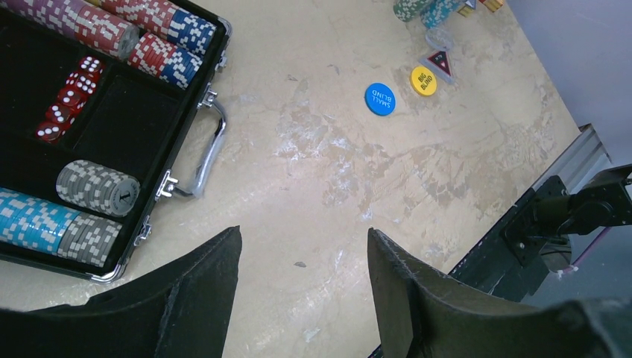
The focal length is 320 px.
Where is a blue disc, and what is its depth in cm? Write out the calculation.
Position in the image: (378, 96)
Opposite edges: (368, 87), (392, 111)
Span in pixels = √((392 − 368)² + (111 − 87)²) = 34 px
Physical span ≈ 4.9 cm
Depth = focal length × physical span / span in pixels = 320 × 4.9 / 34 = 46.1 cm
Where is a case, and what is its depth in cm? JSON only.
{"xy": [126, 134], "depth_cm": 32.3}
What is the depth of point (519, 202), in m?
0.546
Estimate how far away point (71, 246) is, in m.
0.256
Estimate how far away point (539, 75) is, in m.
0.658
